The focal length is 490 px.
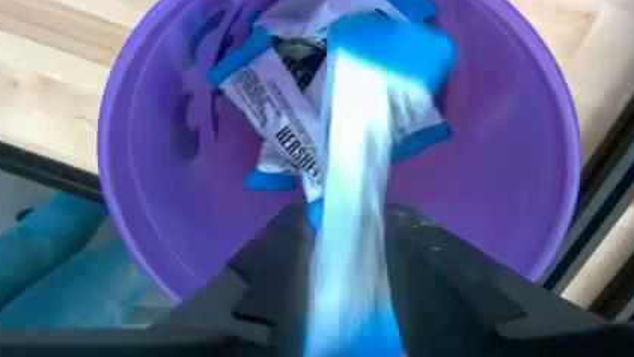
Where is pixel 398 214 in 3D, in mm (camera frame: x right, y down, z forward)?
(16, 7, 98)

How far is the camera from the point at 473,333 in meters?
0.064

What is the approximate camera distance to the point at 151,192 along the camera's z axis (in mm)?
172

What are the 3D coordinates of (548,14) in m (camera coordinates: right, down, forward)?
(0.107, -0.076, 0.221)

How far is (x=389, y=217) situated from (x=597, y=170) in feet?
0.643

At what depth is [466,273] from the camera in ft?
0.237

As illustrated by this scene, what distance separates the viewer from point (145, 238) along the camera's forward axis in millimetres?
167

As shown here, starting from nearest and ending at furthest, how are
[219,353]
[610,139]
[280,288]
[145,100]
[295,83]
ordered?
[219,353] → [280,288] → [145,100] → [295,83] → [610,139]

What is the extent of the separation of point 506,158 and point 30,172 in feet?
0.895

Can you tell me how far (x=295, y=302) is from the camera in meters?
0.086

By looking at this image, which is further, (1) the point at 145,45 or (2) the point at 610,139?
(2) the point at 610,139

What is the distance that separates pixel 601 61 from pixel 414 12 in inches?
4.42

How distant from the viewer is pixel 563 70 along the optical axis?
23.4cm

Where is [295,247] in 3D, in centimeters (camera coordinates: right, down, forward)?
(-0.4, 1.2, 8.4)

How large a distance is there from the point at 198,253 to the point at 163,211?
21 mm

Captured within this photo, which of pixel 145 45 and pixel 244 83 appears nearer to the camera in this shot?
pixel 145 45

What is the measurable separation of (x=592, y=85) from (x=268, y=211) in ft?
0.549

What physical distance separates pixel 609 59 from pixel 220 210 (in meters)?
0.193

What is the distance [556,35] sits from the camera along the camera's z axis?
0.226m

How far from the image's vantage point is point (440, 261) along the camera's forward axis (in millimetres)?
76

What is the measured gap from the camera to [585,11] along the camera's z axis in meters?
0.219

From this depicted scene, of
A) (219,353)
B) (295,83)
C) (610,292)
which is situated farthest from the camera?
(610,292)

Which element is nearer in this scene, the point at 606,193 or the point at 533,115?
the point at 533,115
